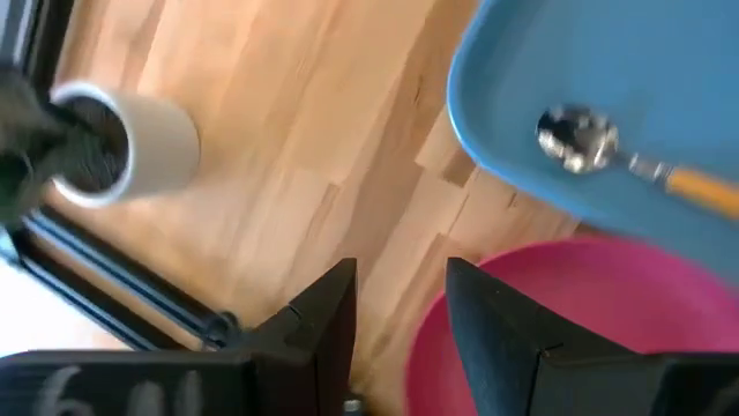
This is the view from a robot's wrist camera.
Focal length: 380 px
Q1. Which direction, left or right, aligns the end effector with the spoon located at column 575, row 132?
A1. right

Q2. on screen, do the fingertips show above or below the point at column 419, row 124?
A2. below

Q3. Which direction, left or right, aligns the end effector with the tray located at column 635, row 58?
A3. right

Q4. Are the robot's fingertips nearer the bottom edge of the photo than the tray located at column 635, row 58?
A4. yes

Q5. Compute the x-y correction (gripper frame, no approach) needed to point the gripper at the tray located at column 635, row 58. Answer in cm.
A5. right by 17.3 cm; up by 6.8 cm

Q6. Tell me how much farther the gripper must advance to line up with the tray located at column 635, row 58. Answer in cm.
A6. 18.3 cm

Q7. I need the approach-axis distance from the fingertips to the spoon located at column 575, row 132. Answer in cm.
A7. 16.1 cm

